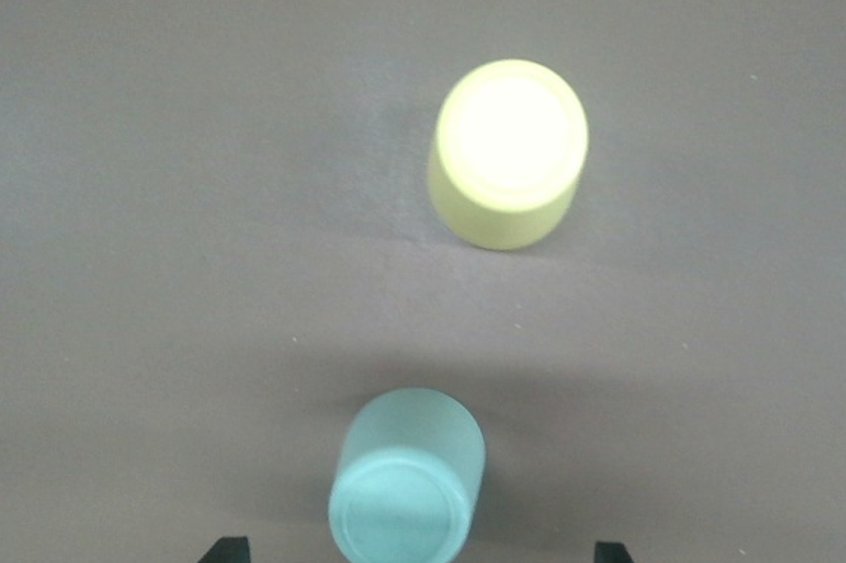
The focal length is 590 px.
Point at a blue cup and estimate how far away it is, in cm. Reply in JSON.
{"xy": [413, 450], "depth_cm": 23.2}
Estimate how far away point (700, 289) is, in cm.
30.2
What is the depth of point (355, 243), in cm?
30.1
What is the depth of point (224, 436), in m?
0.311
